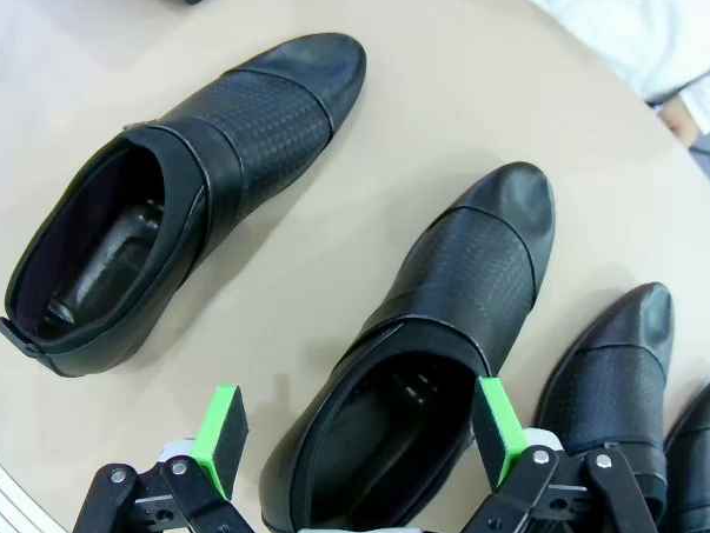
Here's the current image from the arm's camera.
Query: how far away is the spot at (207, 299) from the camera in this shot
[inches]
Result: Somewhere near 9.9 in.
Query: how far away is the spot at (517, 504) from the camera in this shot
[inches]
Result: Somewhere near 3.0 in.
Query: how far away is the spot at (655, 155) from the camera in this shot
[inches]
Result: Somewhere near 13.0 in.
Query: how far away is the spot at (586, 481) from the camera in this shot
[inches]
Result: Somewhere near 3.3 in.
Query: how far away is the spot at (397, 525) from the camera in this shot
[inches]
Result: Somewhere near 6.7 in.
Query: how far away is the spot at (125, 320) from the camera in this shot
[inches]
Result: Somewhere near 6.6 in.
